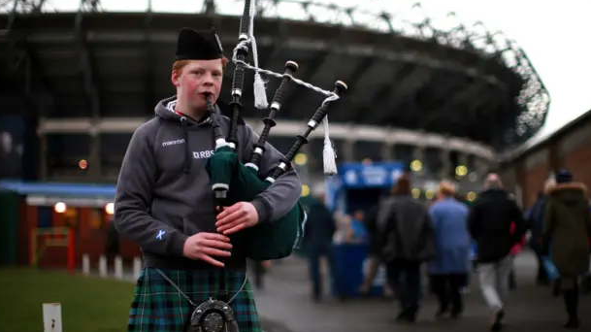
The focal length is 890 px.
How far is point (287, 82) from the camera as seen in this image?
347 centimetres

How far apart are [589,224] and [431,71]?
38980 mm

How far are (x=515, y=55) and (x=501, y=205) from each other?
1904 inches

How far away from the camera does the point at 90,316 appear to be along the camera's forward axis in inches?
467

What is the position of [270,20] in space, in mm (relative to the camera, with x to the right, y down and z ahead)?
(-1126, -6473, 39891)

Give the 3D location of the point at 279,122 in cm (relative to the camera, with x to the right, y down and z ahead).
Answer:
(-87, -228, 4731)

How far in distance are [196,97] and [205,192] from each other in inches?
14.2

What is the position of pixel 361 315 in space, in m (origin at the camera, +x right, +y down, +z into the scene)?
(0.91, 2.06, 12.30)

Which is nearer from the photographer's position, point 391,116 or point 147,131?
point 147,131

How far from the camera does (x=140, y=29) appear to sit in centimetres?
4036

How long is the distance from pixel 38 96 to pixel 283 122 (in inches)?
493

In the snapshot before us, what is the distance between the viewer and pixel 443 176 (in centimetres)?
5474

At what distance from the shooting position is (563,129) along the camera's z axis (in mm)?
16958

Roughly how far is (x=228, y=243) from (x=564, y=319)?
340 inches

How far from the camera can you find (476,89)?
5259cm

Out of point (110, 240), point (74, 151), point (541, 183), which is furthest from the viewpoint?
point (74, 151)

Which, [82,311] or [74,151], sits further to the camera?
[74,151]

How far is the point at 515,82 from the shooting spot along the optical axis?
59.4m

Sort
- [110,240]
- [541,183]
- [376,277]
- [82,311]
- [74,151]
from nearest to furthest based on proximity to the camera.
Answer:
[82,311]
[376,277]
[541,183]
[110,240]
[74,151]

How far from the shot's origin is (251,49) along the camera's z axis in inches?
148

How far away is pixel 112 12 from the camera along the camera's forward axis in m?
40.4

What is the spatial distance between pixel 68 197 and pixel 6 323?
19511 millimetres

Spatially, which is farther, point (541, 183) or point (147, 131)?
point (541, 183)
